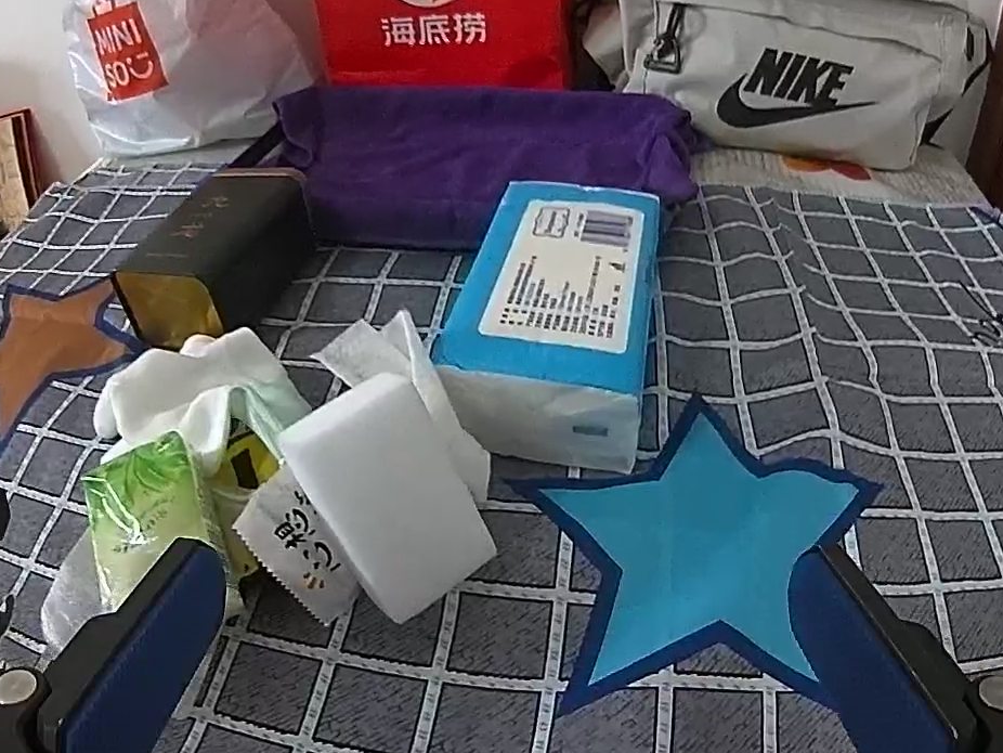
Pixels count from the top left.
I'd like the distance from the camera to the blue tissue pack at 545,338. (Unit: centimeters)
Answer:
28.3 cm
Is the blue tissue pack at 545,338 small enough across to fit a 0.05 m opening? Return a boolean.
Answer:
false
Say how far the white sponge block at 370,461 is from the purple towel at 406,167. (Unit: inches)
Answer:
13.7 in
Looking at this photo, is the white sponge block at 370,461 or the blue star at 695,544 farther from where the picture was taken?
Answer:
the blue star
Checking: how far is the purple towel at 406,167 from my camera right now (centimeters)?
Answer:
51.5 cm
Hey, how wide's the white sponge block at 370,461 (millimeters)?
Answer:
48 mm
